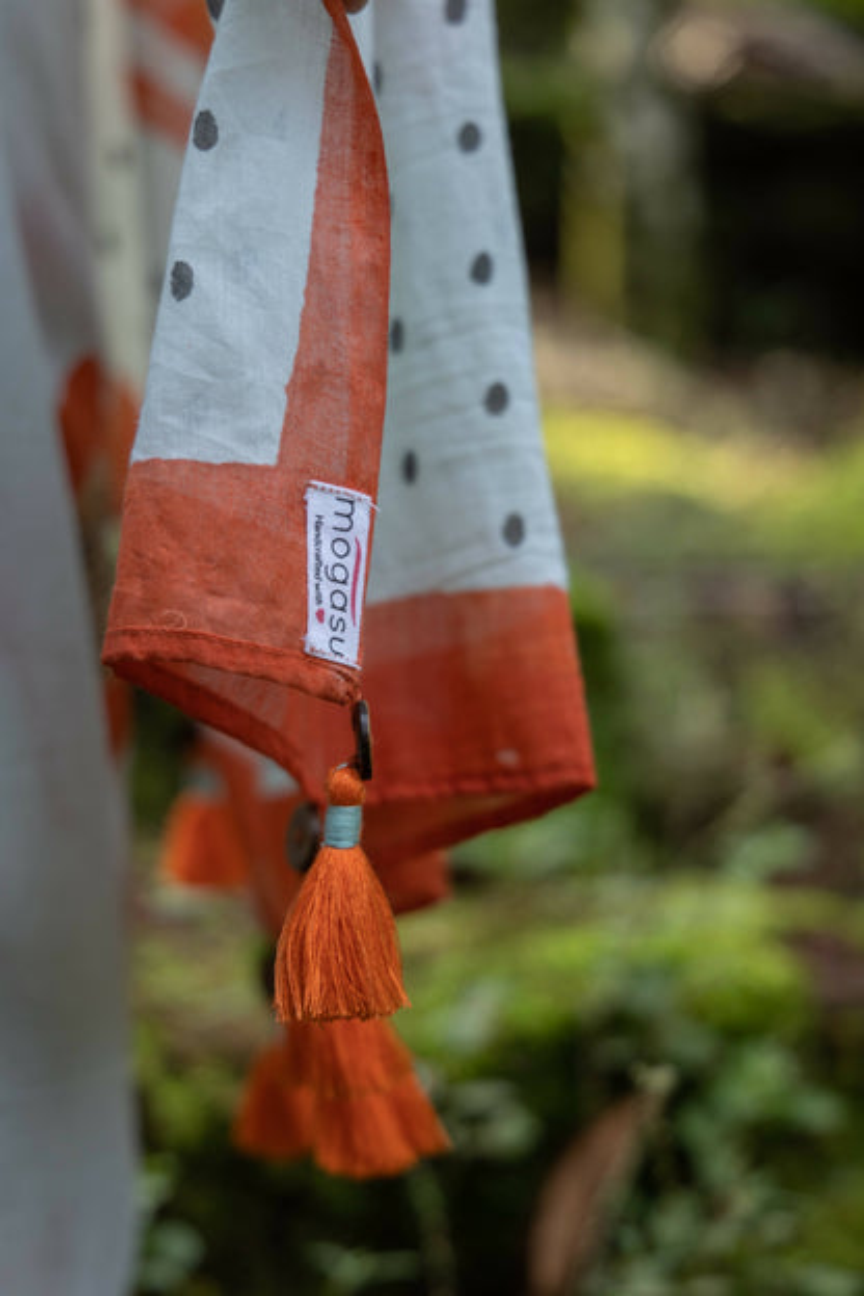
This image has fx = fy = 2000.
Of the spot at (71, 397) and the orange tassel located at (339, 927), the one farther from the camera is the spot at (71, 397).
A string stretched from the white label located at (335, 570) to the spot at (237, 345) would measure 6 centimeters.
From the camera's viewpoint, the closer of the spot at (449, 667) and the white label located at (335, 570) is the white label located at (335, 570).
